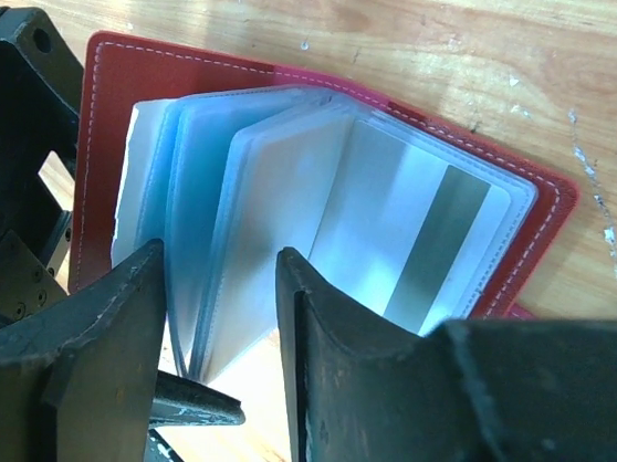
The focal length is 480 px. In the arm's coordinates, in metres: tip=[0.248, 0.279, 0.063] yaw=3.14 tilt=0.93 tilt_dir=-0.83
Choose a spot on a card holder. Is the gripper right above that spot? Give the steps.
Card holder: pixel (107, 108)
Spot straight below the gripper: (220, 251)
Gap right in the image ≈ -0.030 m
Gap up in the image ≈ 0.044 m
Image right, in the arm's axes = (cos(yaw), sin(yaw)) = (cos(3.14), sin(3.14)) = (-1.000, 0.002)
Image up, in the arm's axes = (-sin(yaw), cos(yaw)) = (-0.002, -1.000)
Move = gap right · image right + gap up · image up = -0.030 · (-1.000, 0.002) + 0.044 · (-0.002, -1.000) = (0.030, -0.044) m
Goal = tip + move = (0.248, 0.279) + (0.030, -0.044) = (0.278, 0.235) m
Length of the move = √(0.030² + (-0.044)²) = 0.053 m
Lined up (within 0.02 m)? 0.053 ≥ 0.02, so no
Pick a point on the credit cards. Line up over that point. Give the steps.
Credit cards: pixel (427, 235)
Spot straight below the gripper: (220, 251)
Gap right in the image ≈ 0.050 m
Gap up in the image ≈ 0.006 m
Image right, in the arm's axes = (cos(yaw), sin(yaw)) = (cos(3.14), sin(3.14)) = (-1.000, 0.002)
Image up, in the arm's axes = (-sin(yaw), cos(yaw)) = (-0.002, -1.000)
Move = gap right · image right + gap up · image up = 0.050 · (-1.000, 0.002) + 0.006 · (-0.002, -1.000) = (-0.050, -0.006) m
Goal = tip + move = (0.248, 0.279) + (-0.050, -0.006) = (0.198, 0.273) m
Length of the move = √((-0.050)² + (-0.006)²) = 0.050 m
Lined up to begin with (within 0.02 m)? 0.050 ≥ 0.02, so no
